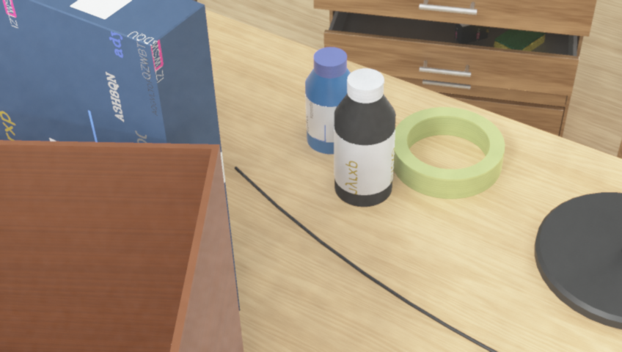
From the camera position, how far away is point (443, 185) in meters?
0.820

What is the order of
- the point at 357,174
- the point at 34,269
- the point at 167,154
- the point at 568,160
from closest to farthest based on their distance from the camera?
the point at 167,154 → the point at 34,269 → the point at 357,174 → the point at 568,160

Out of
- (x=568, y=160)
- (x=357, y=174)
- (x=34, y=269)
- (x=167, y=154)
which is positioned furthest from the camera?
(x=568, y=160)

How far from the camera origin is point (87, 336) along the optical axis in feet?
2.235

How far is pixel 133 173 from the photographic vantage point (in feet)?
1.862

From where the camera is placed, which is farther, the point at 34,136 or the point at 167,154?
the point at 34,136

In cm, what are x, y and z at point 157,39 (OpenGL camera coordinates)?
(-8.7, 7.7, -52.2)

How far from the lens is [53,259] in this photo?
2.052ft

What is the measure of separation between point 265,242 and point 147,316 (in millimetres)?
161

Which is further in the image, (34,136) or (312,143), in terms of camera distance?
(312,143)

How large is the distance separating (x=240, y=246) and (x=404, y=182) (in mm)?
164

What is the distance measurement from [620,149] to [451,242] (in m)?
0.799

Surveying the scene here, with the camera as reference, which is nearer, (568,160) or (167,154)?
(167,154)

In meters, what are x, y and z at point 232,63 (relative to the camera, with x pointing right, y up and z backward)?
(-0.084, 0.120, -0.991)

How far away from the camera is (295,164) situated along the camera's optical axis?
869 mm

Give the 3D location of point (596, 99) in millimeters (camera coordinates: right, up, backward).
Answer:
(743, 199, -2410)

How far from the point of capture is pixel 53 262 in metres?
0.628

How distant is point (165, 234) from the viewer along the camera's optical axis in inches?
23.73

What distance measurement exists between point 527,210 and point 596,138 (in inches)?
61.76

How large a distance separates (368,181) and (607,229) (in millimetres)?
205

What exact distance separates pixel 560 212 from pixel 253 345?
0.288m

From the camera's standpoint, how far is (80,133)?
0.615 m

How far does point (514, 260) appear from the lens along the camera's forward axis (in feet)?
2.539
